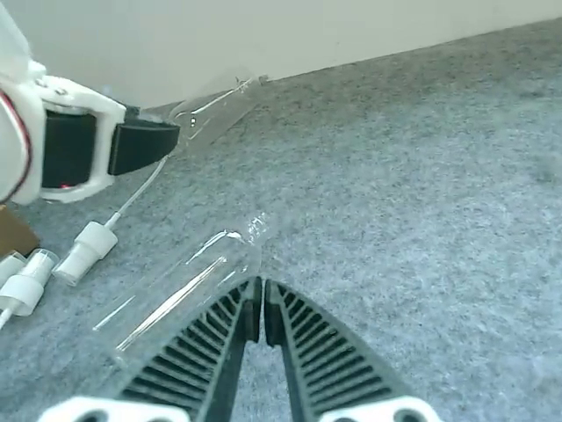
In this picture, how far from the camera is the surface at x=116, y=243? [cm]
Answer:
About 28.5 centimeters
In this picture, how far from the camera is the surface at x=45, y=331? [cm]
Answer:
About 24.0 centimeters
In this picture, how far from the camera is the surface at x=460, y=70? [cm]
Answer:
About 36.9 centimeters
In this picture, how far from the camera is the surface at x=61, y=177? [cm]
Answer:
About 18.1 centimeters
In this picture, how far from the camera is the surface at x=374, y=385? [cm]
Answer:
About 8.3 centimeters
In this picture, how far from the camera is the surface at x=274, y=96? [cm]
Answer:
About 39.6 centimeters
